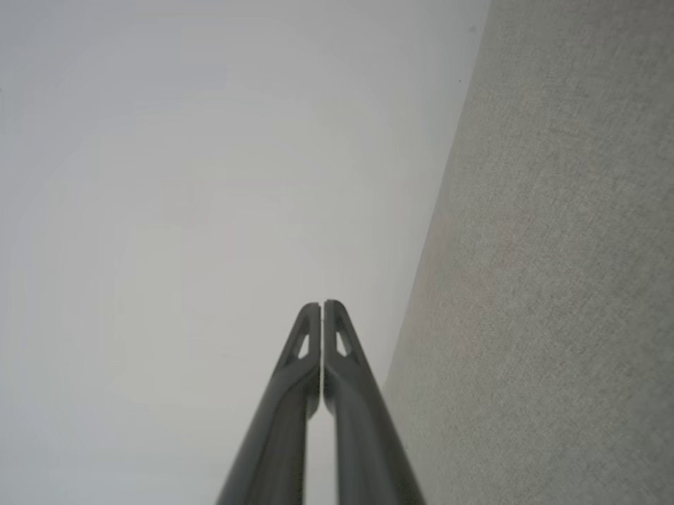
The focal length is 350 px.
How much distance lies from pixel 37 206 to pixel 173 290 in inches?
9.66

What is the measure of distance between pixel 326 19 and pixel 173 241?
0.406 metres

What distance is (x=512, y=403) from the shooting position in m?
0.228

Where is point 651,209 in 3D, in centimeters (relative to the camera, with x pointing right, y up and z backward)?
(13.2, 1.8, -14.9)

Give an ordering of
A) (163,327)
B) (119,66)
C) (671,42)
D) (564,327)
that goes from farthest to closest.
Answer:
(163,327)
(119,66)
(564,327)
(671,42)

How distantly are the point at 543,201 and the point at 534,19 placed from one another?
0.452 feet

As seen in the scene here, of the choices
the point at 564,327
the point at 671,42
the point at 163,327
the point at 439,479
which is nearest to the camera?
the point at 671,42

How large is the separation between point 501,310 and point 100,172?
1.840ft

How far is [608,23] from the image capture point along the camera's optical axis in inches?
6.98

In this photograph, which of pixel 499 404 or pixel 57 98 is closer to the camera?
pixel 499 404

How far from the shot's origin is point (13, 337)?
583 millimetres

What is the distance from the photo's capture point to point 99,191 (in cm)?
51.2

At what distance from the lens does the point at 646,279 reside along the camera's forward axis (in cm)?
14.9

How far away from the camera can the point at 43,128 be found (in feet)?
1.520

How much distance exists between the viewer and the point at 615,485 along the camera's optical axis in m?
0.156

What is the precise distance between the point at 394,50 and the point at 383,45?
0.017m

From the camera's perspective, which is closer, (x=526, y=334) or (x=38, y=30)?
(x=526, y=334)

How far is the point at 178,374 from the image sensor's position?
669 mm

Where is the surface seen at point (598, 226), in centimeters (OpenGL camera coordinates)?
(12.8, 1.3, -17.5)

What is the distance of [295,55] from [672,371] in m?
0.501

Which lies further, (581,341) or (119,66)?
(119,66)

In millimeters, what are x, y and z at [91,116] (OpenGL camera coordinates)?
(-350, 195, -468)

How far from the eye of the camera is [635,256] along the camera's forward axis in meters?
0.155
